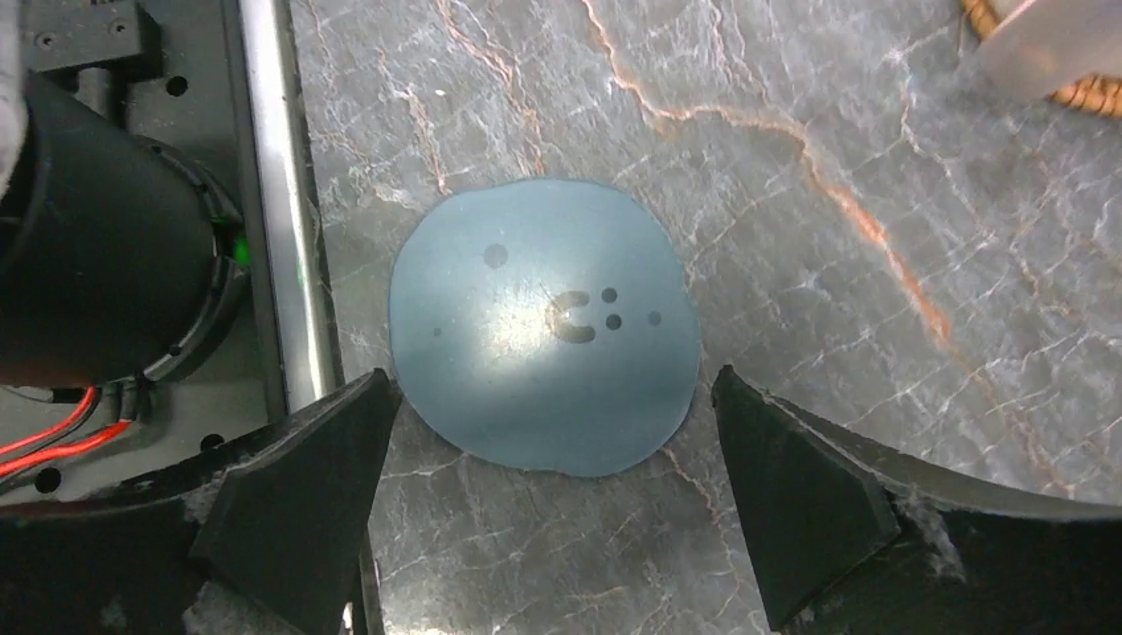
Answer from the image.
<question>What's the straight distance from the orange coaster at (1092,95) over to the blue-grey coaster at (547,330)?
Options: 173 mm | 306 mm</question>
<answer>173 mm</answer>
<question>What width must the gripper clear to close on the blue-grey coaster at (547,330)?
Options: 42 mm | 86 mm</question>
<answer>86 mm</answer>
